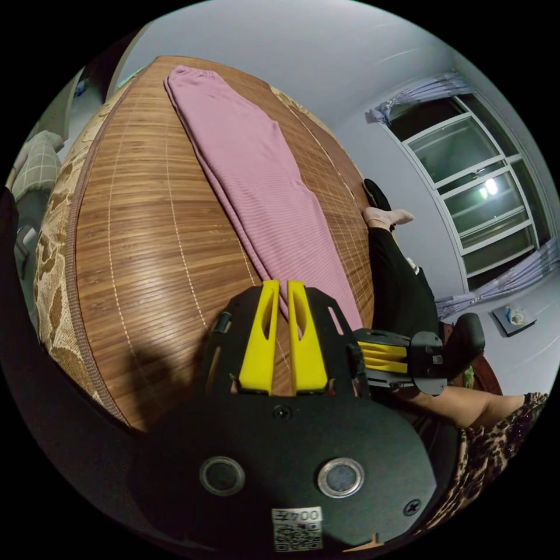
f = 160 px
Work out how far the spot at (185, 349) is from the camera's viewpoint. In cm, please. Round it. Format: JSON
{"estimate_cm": 12}
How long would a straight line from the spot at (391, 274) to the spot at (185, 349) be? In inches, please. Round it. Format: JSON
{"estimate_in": 21}
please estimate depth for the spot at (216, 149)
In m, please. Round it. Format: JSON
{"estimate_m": 0.18}
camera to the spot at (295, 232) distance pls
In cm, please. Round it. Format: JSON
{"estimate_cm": 25}
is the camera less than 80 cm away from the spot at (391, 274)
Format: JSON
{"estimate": true}
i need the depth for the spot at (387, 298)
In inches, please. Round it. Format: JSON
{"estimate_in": 16}
